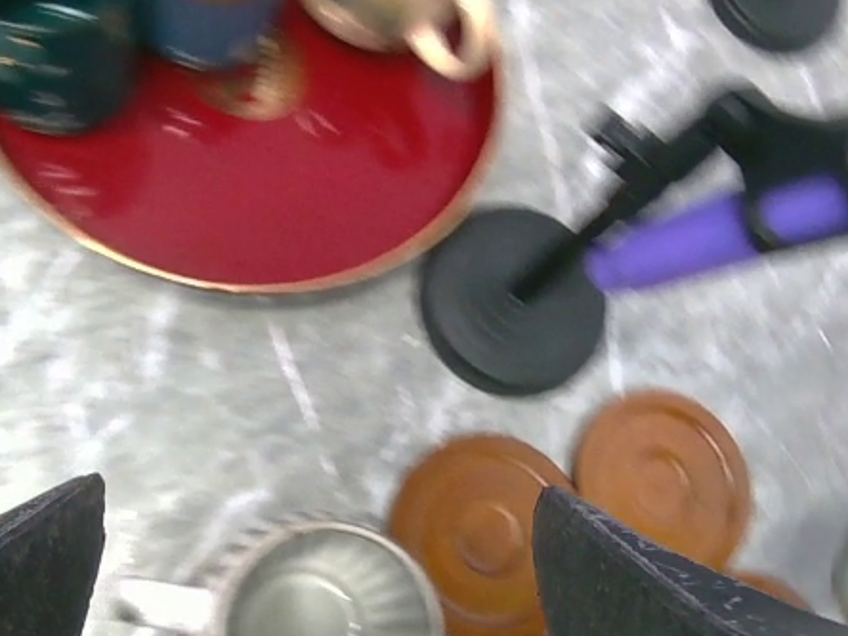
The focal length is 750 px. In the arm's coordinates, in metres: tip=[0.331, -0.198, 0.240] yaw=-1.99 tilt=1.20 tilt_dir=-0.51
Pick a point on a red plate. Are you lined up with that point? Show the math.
Red plate: pixel (308, 170)
Spot straight below the gripper: (244, 567)
Gap right in the picture ≈ 0.030 m
Gap up in the picture ≈ 0.226 m
Picture right, in the arm's axes = (cos(yaw), sin(yaw)) = (cos(-1.99), sin(-1.99)) = (-0.407, -0.913)
Picture up, in the arm's axes = (-sin(yaw), cos(yaw)) = (0.913, -0.407)
Move = gap right * picture right + gap up * picture up = 0.030 * (-0.407, -0.913) + 0.226 * (0.913, -0.407) = (0.194, -0.119) m
Target = tip + move = (0.331, -0.198) + (0.194, -0.119) = (0.525, -0.317) m
Length of the move = sqrt(0.194^2 + (-0.119)^2) = 0.228 m
Lined up (within 0.02 m)? 0.228 >= 0.02, so no
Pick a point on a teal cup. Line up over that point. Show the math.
Teal cup: pixel (54, 75)
Spot straight below the gripper: (244, 567)
Gap right in the picture ≈ -0.100 m
Gap up in the picture ≈ 0.225 m
Picture right, in the arm's axes = (cos(yaw), sin(yaw)) = (cos(-1.99), sin(-1.99)) = (-0.407, -0.913)
Picture up, in the arm's axes = (-sin(yaw), cos(yaw)) = (0.913, -0.407)
Move = gap right * picture right + gap up * picture up = -0.100 * (-0.407, -0.913) + 0.225 * (0.913, -0.407) = (0.246, 0.000) m
Target = tip + move = (0.331, -0.198) + (0.246, 0.000) = (0.577, -0.198) m
Length of the move = sqrt(0.246^2 + 0.000^2) = 0.246 m
Lined up already (within 0.02 m)? 0.246 >= 0.02, so no
